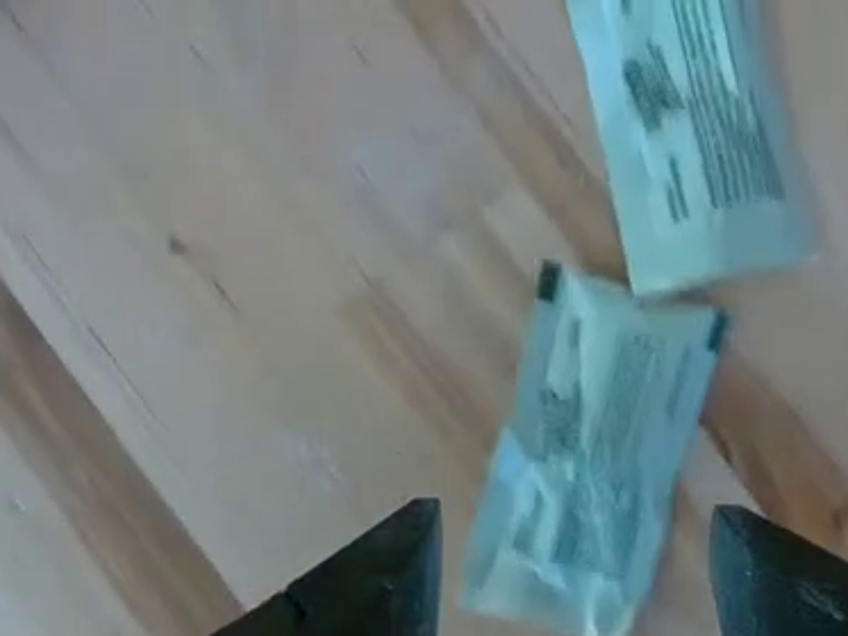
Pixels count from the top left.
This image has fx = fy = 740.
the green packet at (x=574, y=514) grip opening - 1.3 in
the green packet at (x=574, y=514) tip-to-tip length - 2.4 in
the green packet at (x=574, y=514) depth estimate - 5.1 in
